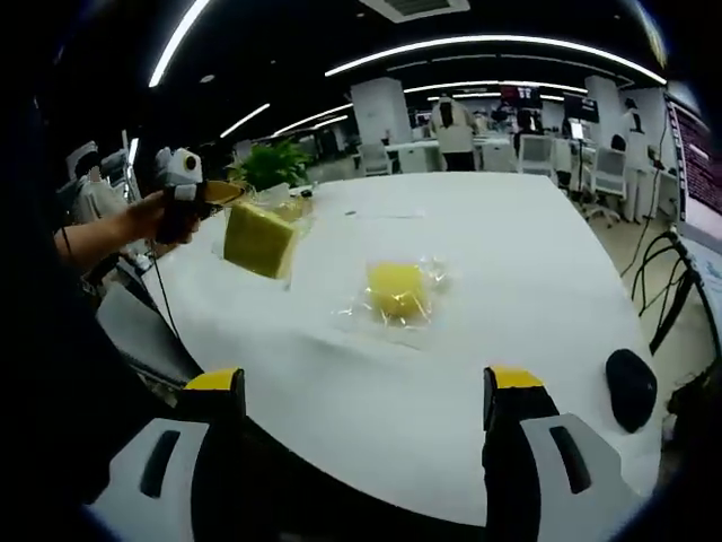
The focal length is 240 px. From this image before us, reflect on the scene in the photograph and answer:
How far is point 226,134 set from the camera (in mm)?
4336

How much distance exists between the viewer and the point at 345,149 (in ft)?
17.590

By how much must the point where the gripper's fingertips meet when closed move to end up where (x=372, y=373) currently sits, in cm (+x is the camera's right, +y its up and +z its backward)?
(-0.1, -6.2, -11.9)

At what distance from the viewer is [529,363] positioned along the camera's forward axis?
0.196 m

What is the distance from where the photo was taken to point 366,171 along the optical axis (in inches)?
135.90

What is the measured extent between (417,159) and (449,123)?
32.36 inches

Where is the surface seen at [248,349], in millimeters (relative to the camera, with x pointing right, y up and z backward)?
(-173, -124, -315)

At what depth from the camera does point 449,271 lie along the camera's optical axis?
0.376 m

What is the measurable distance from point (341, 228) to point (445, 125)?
2.340m

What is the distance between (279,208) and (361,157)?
116.69 inches

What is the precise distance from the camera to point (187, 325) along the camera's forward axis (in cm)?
39.9

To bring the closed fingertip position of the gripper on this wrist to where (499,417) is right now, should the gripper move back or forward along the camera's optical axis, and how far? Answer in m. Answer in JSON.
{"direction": "back", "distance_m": 0.064}

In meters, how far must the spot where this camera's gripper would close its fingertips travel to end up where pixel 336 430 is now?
0.128

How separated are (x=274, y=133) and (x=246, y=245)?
6252 mm

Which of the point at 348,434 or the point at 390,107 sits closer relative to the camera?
the point at 348,434

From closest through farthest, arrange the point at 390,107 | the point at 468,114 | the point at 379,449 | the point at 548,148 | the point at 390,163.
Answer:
the point at 379,449 < the point at 548,148 < the point at 468,114 < the point at 390,163 < the point at 390,107

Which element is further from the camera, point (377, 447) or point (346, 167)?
point (346, 167)

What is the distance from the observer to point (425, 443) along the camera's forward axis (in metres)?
0.163

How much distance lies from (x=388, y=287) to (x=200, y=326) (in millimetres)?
380

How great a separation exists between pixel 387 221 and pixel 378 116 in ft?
17.409

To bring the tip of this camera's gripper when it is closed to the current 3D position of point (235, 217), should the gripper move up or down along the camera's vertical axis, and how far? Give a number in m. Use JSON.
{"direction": "up", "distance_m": 0.114}

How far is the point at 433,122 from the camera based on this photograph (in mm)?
2302

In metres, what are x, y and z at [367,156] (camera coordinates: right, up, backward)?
(0.055, 1.667, -3.333)

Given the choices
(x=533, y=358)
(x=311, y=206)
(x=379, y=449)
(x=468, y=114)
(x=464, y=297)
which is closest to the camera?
(x=379, y=449)

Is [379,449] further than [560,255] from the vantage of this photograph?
No

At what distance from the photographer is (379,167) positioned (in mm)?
3335

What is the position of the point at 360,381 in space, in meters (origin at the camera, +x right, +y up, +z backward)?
(-0.003, -0.125, -0.240)
